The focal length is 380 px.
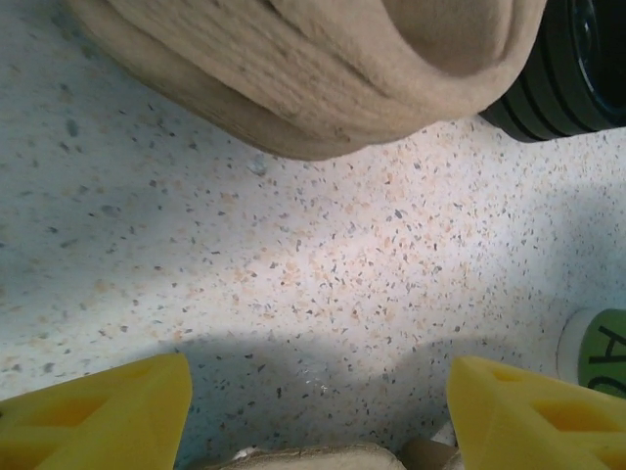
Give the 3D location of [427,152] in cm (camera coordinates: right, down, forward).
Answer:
(5.8, -4.1, 19.1)

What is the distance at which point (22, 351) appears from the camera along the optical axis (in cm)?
11.8

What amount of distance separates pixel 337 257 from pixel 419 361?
0.07 meters

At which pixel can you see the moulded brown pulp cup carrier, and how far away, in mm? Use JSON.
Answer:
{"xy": [323, 69], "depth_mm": 65}

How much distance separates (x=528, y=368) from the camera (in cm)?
23.4

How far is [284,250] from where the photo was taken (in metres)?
0.16

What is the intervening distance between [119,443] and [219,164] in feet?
0.33

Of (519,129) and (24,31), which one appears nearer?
(24,31)

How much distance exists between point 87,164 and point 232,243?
0.06 metres

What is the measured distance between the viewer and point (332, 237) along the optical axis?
0.17m

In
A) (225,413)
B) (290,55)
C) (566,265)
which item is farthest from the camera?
(566,265)

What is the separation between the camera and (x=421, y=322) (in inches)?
7.58

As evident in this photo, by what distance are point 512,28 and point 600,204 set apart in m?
0.24

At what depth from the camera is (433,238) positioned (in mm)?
194

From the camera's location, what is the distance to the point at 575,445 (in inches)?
2.18

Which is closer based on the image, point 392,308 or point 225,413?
point 225,413

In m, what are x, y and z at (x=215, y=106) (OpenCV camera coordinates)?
(-0.023, -0.030, 0.090)

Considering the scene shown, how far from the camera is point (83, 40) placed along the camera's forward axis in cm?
12.3
